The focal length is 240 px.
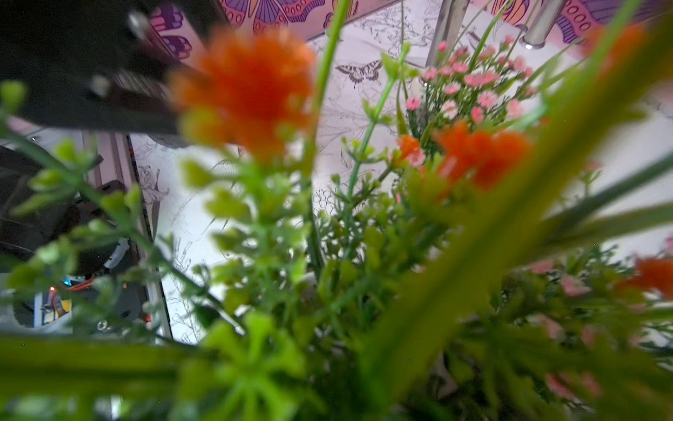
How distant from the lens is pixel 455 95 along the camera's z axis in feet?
0.552

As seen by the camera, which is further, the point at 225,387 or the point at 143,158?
the point at 143,158

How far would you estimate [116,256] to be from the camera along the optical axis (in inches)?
10.81

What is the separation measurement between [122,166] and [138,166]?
0.023 m

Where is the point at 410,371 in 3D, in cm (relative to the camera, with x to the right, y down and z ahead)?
(1.5, 2.9, 4.5)

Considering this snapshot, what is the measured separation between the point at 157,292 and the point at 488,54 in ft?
1.292

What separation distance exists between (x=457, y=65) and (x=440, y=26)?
121 mm

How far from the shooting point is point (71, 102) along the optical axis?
70 millimetres

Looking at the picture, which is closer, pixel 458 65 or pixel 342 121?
pixel 458 65

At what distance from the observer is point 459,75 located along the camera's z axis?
168 mm

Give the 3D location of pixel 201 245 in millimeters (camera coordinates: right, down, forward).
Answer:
(-160, 45, 296)

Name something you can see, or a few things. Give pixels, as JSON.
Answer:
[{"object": "orange flowers", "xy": [247, 92]}]

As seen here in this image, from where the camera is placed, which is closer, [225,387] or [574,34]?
[225,387]

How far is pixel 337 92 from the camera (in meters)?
0.407

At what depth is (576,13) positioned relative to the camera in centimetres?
40.1

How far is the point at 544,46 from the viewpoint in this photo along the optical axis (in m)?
0.323

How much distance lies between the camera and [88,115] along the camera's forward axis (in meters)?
0.075

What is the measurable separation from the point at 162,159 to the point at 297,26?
395 mm
